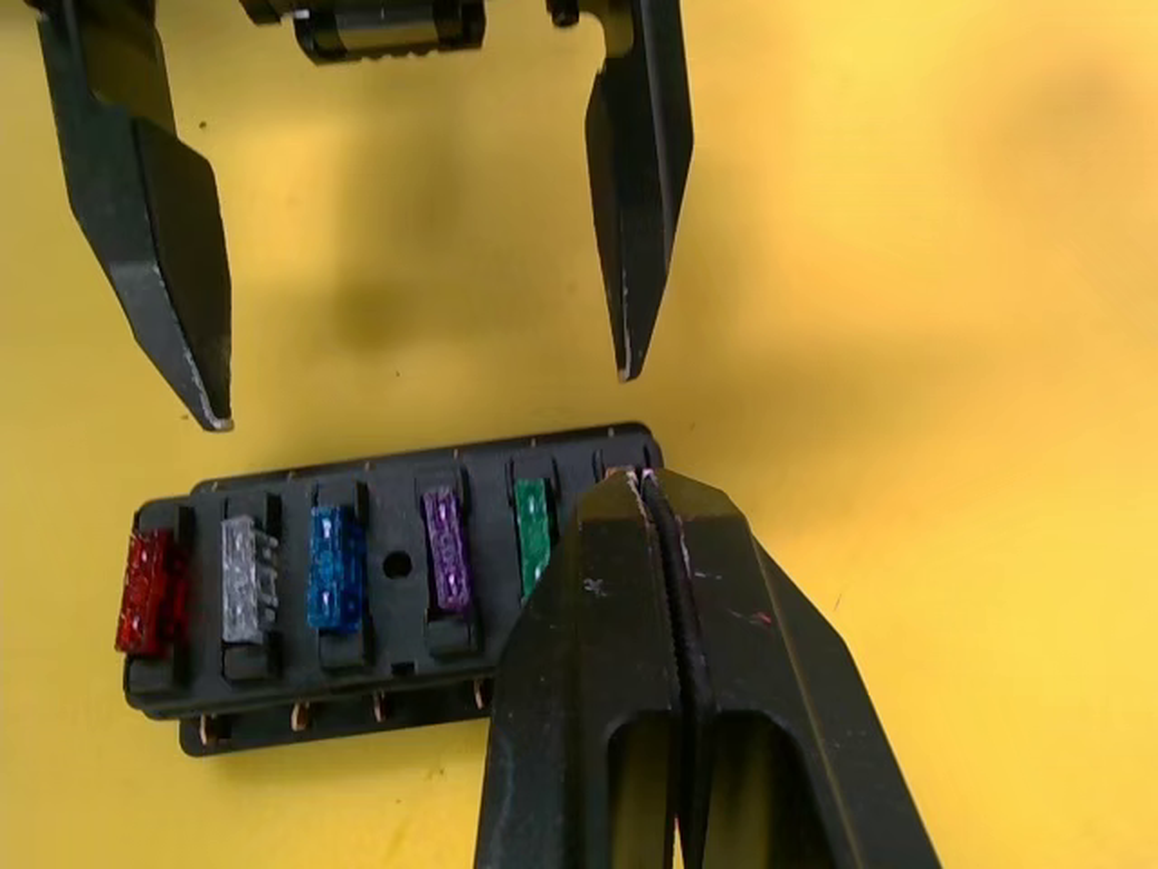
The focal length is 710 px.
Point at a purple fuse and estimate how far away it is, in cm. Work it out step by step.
Pixel: (440, 506)
Opposite edges: (439, 489), (456, 611)
Apparent size = √((456 − 439)² + (611 − 489)²) = 123 px
Physical size ≈ 2.1 cm
Distance = focal length × physical size / apparent size = 710 × 2.1 / 123 = 12.1 cm
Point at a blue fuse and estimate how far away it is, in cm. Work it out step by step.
Pixel: (335, 589)
Opposite edges: (333, 630), (340, 507)
Apparent size = √((340 − 333)² + (630 − 507)²) = 123 px
Physical size ≈ 2.1 cm
Distance = focal length × physical size / apparent size = 710 × 2.1 / 123 = 12.1 cm
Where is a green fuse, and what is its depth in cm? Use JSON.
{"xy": [532, 511], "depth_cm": 12.2}
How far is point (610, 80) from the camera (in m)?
0.11
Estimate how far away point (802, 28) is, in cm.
17.6
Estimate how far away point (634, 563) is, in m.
0.07
